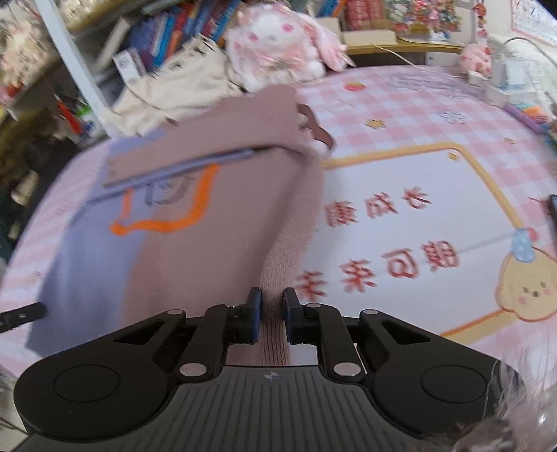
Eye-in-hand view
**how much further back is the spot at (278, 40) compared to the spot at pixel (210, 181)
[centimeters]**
8.1 centimetres.

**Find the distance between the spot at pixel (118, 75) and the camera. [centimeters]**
54.7 centimetres.

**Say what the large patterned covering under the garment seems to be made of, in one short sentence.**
It seems to be made of woven fabric.

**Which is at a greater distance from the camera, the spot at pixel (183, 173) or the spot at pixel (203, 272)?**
The spot at pixel (183, 173).

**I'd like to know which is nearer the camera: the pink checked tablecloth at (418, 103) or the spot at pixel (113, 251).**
The spot at pixel (113, 251).

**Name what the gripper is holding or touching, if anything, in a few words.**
A mauve and blue garment

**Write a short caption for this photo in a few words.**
Robot gripper handling clothing on patterned fabric

